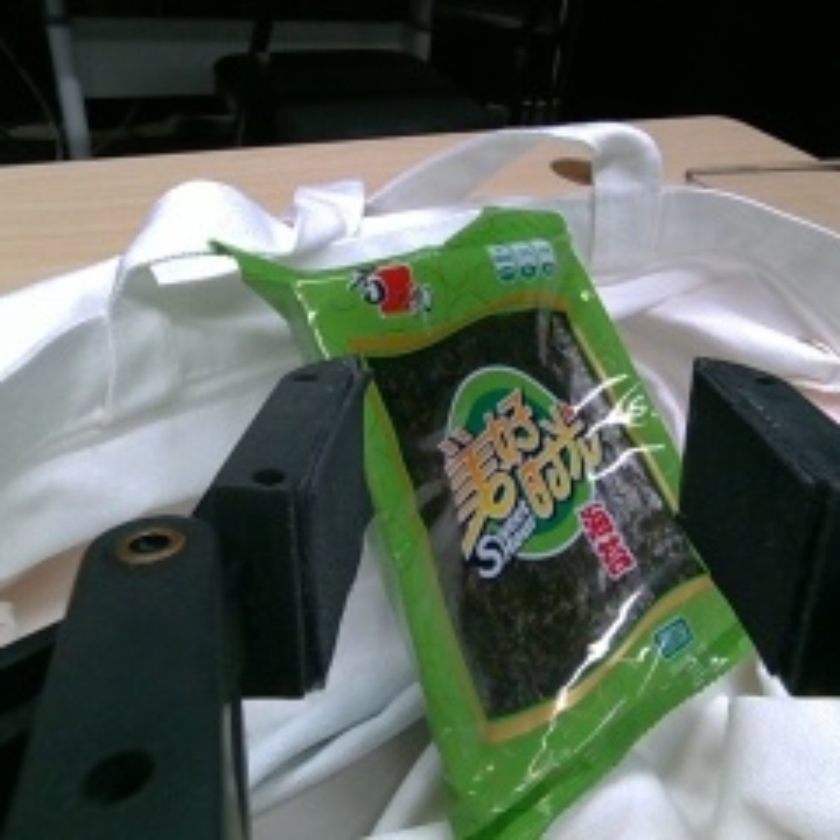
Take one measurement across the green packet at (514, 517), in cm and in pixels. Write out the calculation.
True span ≈ 13.2 cm
Endpoints: (408, 253), (615, 765)
Span in the image = √((615 − 408)² + (765 − 253)²) = 552 px
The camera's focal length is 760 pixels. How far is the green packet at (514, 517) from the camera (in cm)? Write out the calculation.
Depth = focal length × true span ÷ span in the image = 760 × 13.2 ÷ 552 = 18.2 cm
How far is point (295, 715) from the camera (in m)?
0.174
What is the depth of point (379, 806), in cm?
17.8
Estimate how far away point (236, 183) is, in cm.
45.1
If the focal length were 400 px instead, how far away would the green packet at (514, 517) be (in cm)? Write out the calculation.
Depth = focal length × true span ÷ span in the image = 400 × 13.2 ÷ 552 = 9.6 cm
